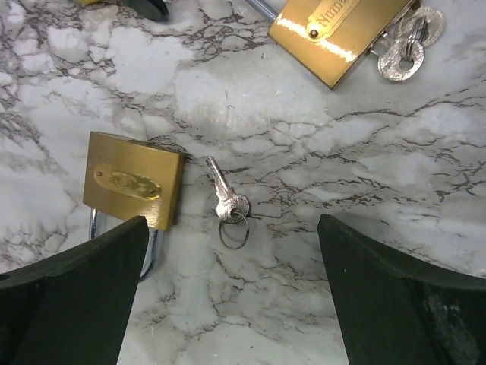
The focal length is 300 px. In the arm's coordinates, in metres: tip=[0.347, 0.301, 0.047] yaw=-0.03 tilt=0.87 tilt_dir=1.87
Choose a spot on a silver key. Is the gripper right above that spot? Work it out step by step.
Silver key: pixel (231, 201)
Spot straight below the gripper: (253, 213)
Error right in the picture ≈ -0.012 m
Error up in the picture ≈ 0.007 m
Picture right, in the arm's axes = (cos(yaw), sin(yaw)) = (cos(-0.03), sin(-0.03)) = (1.000, -0.030)
Picture up, in the arm's axes = (-sin(yaw), cos(yaw)) = (0.030, 1.000)
Move = error right × picture right + error up × picture up = -0.012 × (1.000, -0.030) + 0.007 × (0.030, 1.000) = (-0.012, 0.007) m
Goal = tip + move = (0.347, 0.301) + (-0.012, 0.007) = (0.335, 0.308) m
Length of the move = √((-0.012)² + 0.007²) = 0.014 m
Lined up (within 0.02 m)? 0.014 < 0.02, so yes
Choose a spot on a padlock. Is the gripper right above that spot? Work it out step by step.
Padlock: pixel (134, 176)
Spot straight below the gripper: (253, 213)
Error right in the picture ≈ -0.071 m
Error up in the picture ≈ 0.023 m
Picture right, in the arm's axes = (cos(yaw), sin(yaw)) = (cos(-0.03), sin(-0.03)) = (1.000, -0.030)
Picture up, in the arm's axes = (-sin(yaw), cos(yaw)) = (0.030, 1.000)
Move = error right × picture right + error up × picture up = -0.071 × (1.000, -0.030) + 0.023 × (0.030, 1.000) = (-0.070, 0.025) m
Goal = tip + move = (0.347, 0.301) + (-0.070, 0.025) = (0.277, 0.326) m
Length of the move = √((-0.070)² + 0.025²) = 0.074 m
Lined up (within 0.02 m)? 0.074 ≥ 0.02, so no
